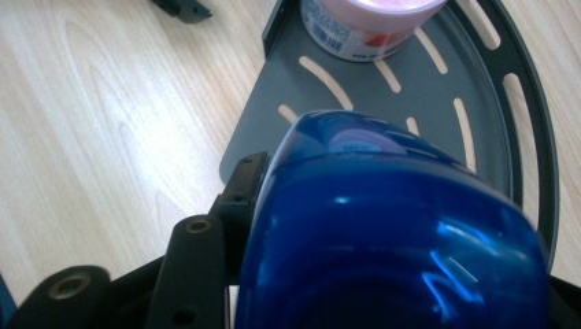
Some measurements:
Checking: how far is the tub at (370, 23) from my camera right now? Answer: 169 mm.
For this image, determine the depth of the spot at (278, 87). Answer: 225 mm.
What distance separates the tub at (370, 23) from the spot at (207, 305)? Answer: 168 mm.
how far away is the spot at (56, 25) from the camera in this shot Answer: 226 mm.
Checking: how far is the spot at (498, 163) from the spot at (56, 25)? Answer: 352 mm.
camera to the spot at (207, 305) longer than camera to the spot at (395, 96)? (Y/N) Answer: N.
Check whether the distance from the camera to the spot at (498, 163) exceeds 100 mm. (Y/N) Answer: Y.
